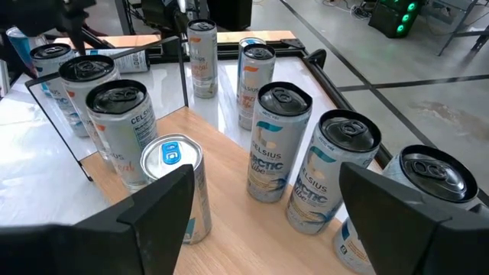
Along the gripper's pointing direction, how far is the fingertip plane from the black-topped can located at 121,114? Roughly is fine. Something like 11 cm.
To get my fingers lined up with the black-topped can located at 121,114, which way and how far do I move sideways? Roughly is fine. About 12 cm to the left.
